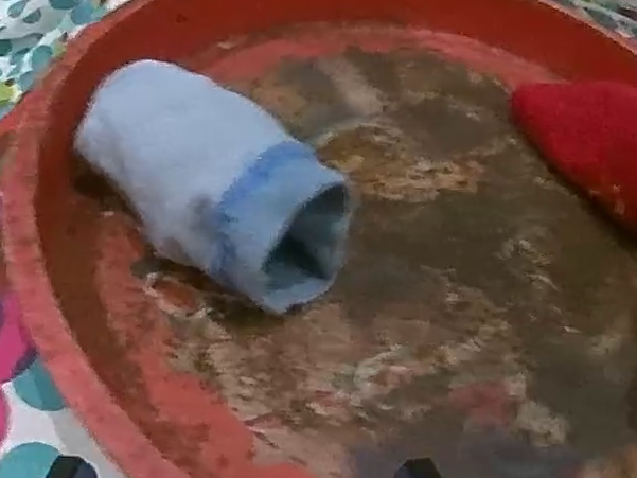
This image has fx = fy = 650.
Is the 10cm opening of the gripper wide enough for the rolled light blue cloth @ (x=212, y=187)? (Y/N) Y
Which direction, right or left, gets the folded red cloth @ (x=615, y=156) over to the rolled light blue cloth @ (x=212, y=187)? left
